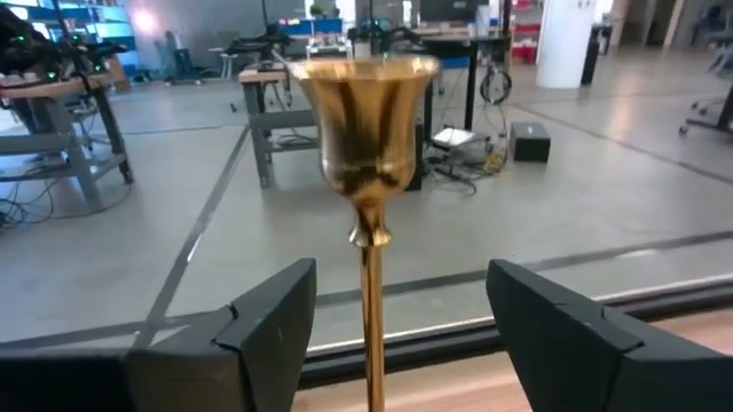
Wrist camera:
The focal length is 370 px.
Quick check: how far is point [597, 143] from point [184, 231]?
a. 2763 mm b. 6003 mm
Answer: a
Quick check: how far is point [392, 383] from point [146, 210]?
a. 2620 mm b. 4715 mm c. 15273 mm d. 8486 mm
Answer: a
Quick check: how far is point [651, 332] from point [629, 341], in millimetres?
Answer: 6 mm.
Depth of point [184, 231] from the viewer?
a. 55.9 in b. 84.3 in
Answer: b
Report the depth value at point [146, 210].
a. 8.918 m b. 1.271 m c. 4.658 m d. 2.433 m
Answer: d
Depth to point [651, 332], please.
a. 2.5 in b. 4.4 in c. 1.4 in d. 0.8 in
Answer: a
